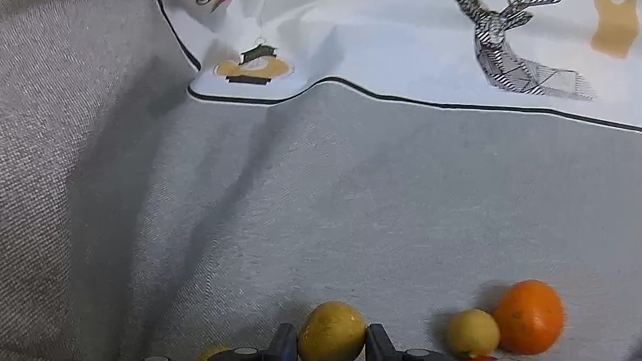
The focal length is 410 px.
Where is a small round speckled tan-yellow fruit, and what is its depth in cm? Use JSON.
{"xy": [330, 337], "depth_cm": 14.4}
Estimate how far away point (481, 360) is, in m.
0.178
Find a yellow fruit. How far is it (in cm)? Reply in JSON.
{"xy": [475, 334], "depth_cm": 18.4}
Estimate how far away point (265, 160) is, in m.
0.250
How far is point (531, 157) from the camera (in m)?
0.276
